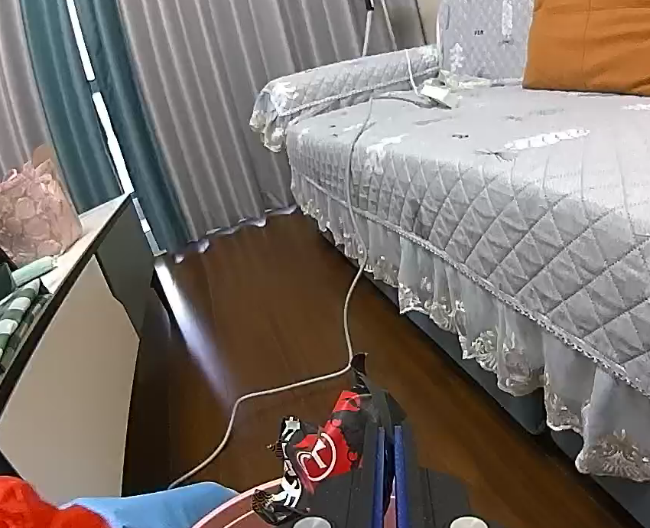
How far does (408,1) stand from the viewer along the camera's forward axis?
6.582 feet

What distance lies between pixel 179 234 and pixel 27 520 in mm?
2049

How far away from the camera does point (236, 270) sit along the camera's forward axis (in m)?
1.678

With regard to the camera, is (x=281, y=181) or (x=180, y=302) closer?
(x=180, y=302)

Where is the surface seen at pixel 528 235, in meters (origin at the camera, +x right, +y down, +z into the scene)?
(0.190, -0.031, 0.416)

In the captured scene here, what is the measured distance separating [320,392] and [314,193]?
0.642m

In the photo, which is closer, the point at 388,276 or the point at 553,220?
the point at 553,220

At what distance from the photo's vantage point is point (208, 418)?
90.1 centimetres

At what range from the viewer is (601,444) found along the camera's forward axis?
0.366 m

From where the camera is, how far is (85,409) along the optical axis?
53.0 centimetres

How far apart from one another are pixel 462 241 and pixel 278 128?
1159mm

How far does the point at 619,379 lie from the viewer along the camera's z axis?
33.2 centimetres

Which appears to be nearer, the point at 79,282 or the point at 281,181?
the point at 79,282

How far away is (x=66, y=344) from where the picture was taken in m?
0.546

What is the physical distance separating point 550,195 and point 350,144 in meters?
0.567

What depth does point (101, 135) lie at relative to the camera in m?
1.889

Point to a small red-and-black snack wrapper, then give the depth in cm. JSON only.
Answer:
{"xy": [323, 454], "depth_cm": 13.0}

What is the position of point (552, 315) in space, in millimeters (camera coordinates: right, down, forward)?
(214, 45, 406)
